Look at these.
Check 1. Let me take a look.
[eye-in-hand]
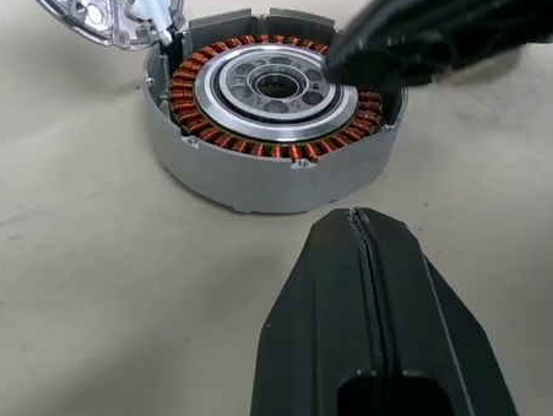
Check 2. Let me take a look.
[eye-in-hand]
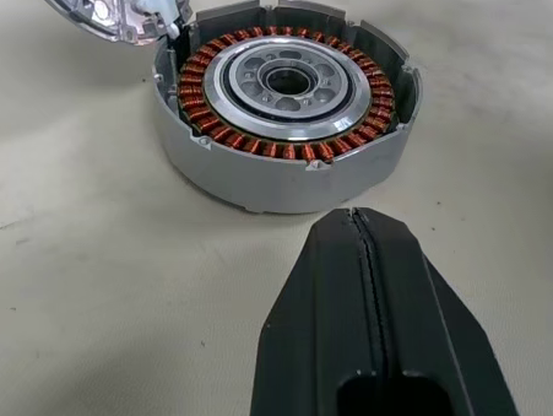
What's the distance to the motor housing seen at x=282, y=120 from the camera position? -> 0.16 m
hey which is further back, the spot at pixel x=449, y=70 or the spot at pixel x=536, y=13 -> The spot at pixel x=536, y=13
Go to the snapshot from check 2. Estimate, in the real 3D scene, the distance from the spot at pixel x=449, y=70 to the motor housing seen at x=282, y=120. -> 0.10 m
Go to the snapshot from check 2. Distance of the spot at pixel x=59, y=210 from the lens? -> 0.16 m
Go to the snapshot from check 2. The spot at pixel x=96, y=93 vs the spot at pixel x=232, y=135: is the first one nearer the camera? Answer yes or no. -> No
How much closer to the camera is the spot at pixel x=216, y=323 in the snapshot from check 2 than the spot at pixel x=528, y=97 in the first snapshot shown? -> 0.08 m
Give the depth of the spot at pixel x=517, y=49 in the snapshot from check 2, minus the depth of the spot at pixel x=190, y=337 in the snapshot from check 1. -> 0.09 m
